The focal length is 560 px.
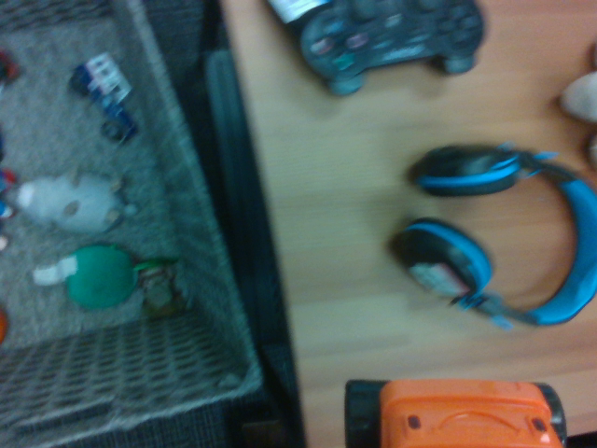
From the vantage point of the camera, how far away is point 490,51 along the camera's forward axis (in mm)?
423

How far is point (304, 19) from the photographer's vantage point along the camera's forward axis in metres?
0.364

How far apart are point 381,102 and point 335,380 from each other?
0.209 metres

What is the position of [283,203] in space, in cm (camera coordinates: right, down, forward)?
(-1.1, -1.6, 40.1)

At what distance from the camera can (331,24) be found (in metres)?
0.366

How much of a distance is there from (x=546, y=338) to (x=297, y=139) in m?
0.260

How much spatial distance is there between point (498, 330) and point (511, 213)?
94mm

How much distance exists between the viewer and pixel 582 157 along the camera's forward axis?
0.447 metres

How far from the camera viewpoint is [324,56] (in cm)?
37.0

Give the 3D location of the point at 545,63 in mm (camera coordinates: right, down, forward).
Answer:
(187, -123, 433)

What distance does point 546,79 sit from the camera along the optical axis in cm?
43.5

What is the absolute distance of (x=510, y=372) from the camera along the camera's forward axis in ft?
1.493

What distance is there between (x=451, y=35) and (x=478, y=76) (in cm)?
5.1

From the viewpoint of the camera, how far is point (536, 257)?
44.9 centimetres

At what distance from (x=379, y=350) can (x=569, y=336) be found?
6.44 inches

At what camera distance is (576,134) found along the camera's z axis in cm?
44.4

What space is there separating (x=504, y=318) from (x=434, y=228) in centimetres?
11.6

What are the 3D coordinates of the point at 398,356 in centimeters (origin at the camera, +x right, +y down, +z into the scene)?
(7.7, 10.0, 43.5)
